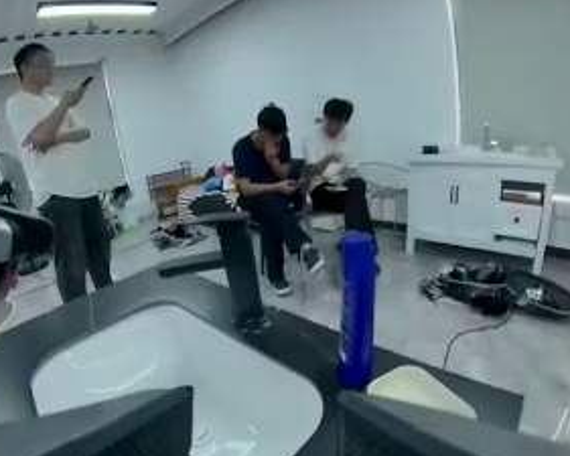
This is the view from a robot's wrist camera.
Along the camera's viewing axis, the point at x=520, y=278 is 158.4 centimeters out.
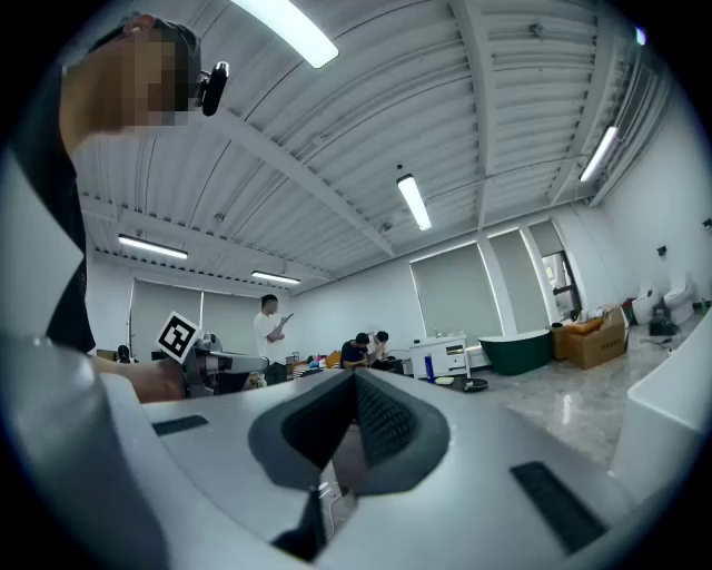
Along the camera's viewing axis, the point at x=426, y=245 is 343.1 centimeters out.
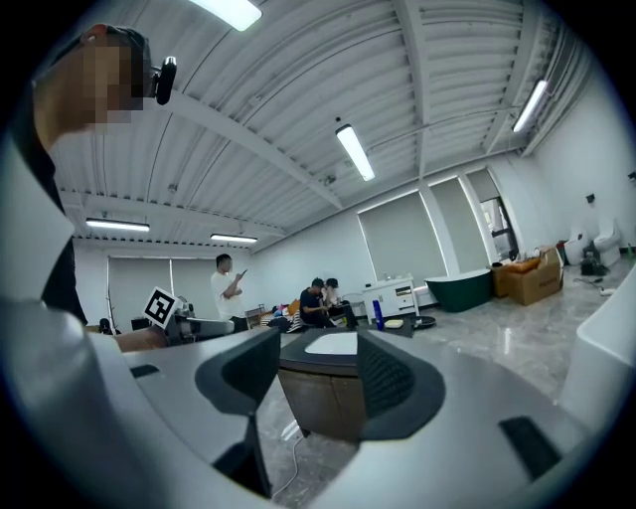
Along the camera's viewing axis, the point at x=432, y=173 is 277.7 centimeters out.
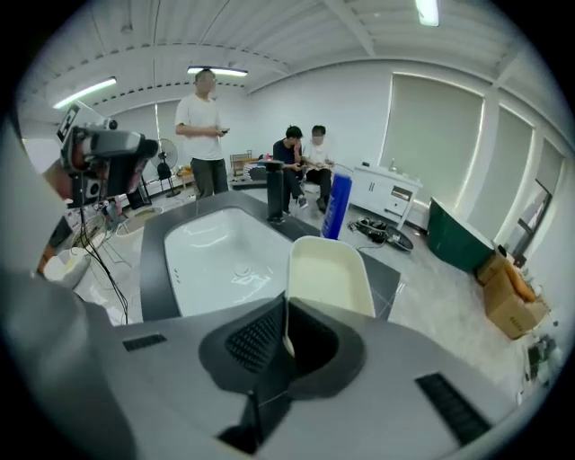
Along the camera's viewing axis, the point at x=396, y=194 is 164.2 centimeters out.
